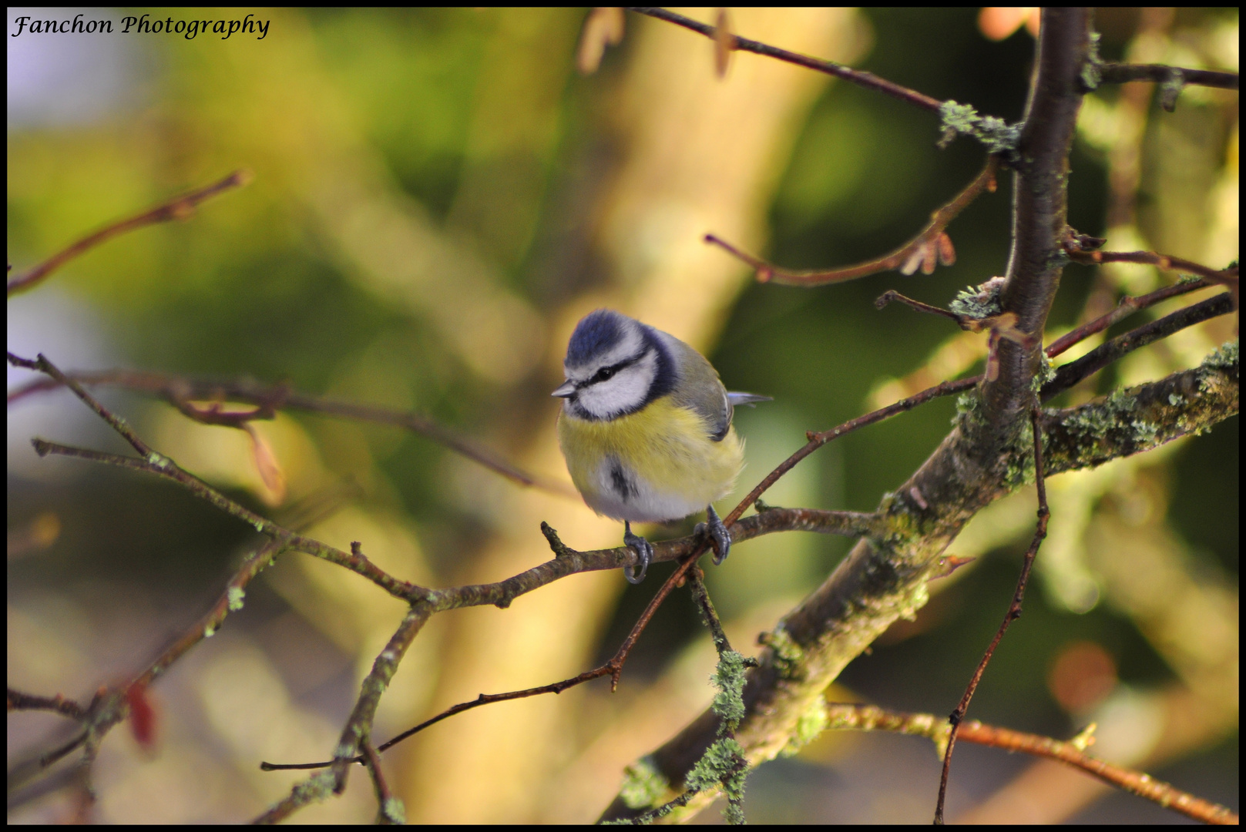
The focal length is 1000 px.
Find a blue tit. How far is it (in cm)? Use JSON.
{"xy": [646, 428], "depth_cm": 32.0}
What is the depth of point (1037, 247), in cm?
17.8
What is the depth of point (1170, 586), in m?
0.447
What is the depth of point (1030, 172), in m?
0.171
